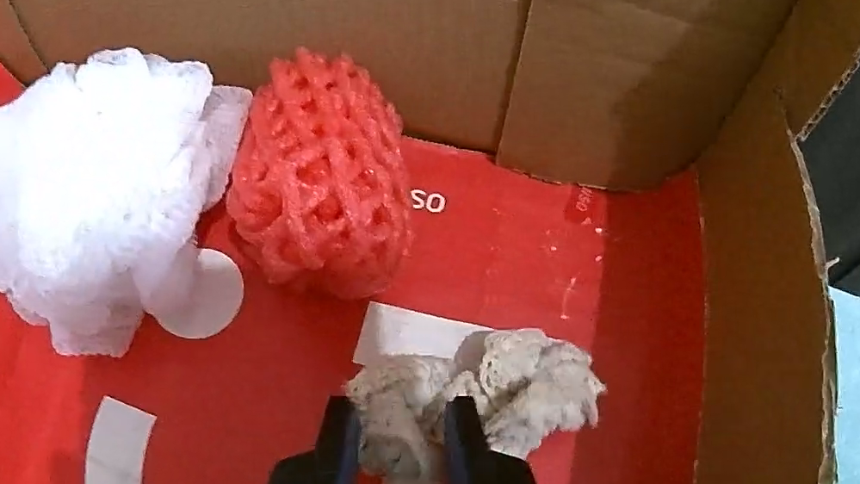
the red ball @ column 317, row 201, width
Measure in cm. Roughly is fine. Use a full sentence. The width across the red ball @ column 317, row 201 works out to 5 cm.
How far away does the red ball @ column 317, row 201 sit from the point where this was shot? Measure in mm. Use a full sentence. From where the picture was taken, the red ball @ column 317, row 201 is about 118 mm away.
